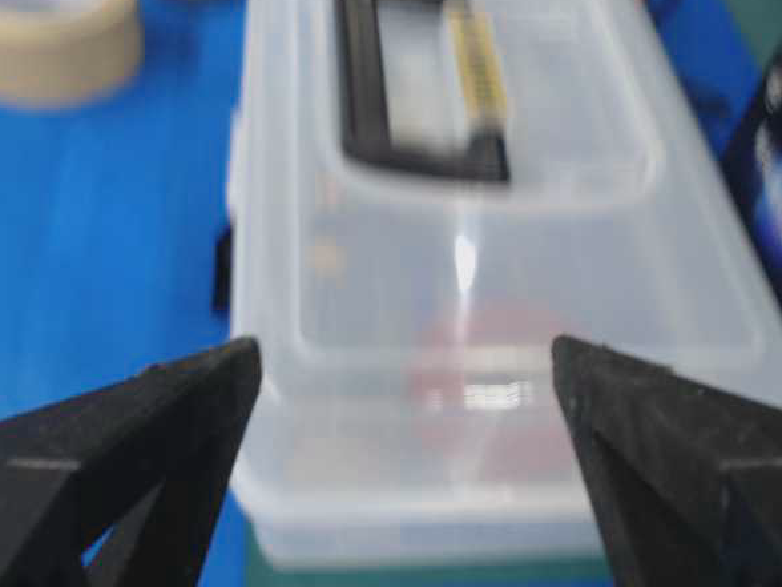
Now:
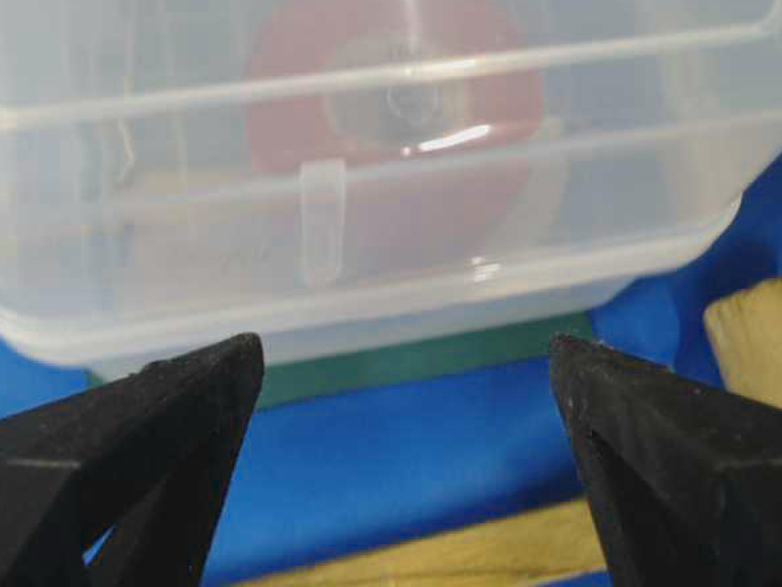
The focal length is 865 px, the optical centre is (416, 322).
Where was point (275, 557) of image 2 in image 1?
out of view
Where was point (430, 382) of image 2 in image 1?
[503, 584]
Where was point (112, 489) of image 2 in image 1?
on the gripper
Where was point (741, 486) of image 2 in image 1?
on the gripper
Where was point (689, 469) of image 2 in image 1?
on the gripper
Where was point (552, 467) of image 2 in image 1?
out of view
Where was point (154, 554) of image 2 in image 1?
on the gripper
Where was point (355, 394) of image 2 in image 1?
[443, 586]
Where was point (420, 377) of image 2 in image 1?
[496, 579]
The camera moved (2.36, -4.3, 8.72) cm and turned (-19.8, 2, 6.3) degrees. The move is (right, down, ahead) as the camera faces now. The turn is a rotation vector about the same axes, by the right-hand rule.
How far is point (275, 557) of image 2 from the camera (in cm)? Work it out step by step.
Match in image 1: out of view, so can't triangulate
Estimated depth ≈ 27.0 cm
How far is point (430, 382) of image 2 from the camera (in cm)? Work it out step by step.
Match in image 1: (503, 584)
Lens distortion: small
With the camera's turn undone = (503, 584) rotated by (19.8, -2, -6.3) degrees = (480, 269)
Parallax in y = 269 - 382 = -113 px
Pixels from centre = 269 - 322 = -53 px
Depth = (focal length × move down - pixels from centre × move ahead) / parallax = (865 × (-4.3) - (-53) × 8.72) / (-113) = (-3719.5 - (-462.16)) / (-113) = -3257.34 / (-113) = 28.8 cm
